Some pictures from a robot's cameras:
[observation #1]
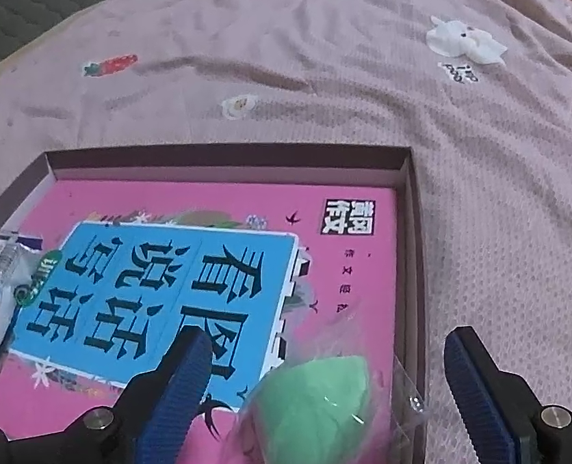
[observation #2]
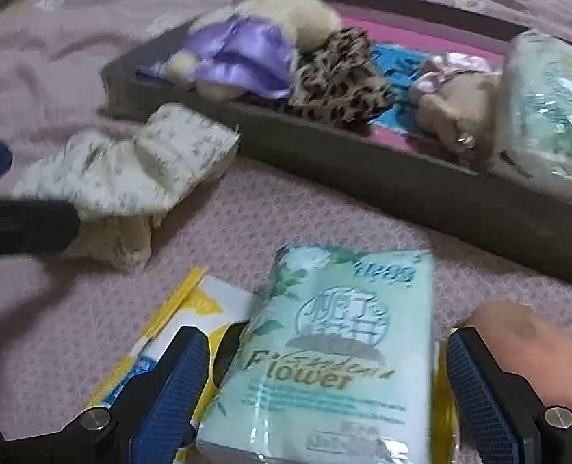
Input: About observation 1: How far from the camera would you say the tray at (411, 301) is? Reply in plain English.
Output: Estimated at 19.1 cm.
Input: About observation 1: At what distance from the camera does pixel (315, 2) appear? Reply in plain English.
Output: Approximately 53.3 cm.
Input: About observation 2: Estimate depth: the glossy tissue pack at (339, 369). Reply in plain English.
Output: 9.7 cm.
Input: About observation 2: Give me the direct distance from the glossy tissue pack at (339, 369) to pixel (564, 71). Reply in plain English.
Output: 13.4 cm or so.
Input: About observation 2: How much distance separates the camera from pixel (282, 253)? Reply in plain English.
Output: I'd estimate 13.9 cm.
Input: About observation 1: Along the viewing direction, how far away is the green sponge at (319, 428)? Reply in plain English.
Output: 13.0 cm from the camera.
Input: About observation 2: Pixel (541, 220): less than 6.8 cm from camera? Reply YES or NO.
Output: NO
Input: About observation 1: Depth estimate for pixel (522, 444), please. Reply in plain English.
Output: Looks like 6.5 cm.
